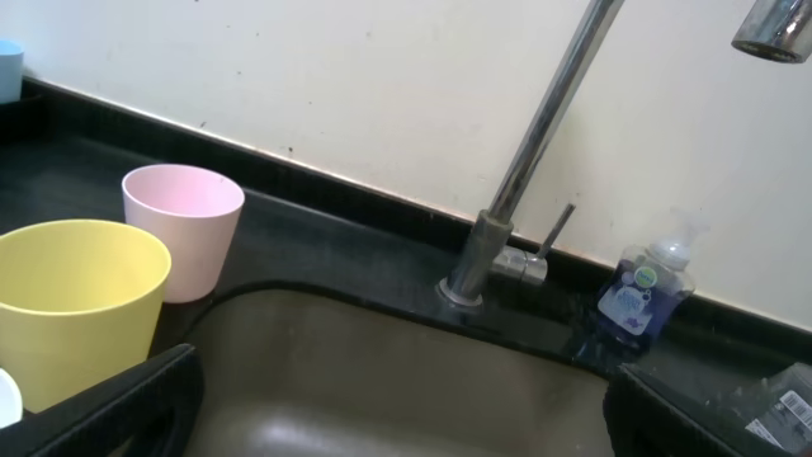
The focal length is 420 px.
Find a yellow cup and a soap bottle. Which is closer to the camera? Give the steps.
Yellow cup: pixel (83, 267), depth ≈ 24.2 cm
Soap bottle: pixel (650, 286), depth ≈ 43.7 cm
Comparison: 24.2 < 43.7
Answer: yellow cup
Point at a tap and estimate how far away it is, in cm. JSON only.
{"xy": [768, 27], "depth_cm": 21.7}
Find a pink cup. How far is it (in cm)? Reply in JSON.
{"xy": [184, 201], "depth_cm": 32.8}
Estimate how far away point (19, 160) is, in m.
0.385
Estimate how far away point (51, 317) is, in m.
0.181
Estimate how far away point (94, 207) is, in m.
0.365
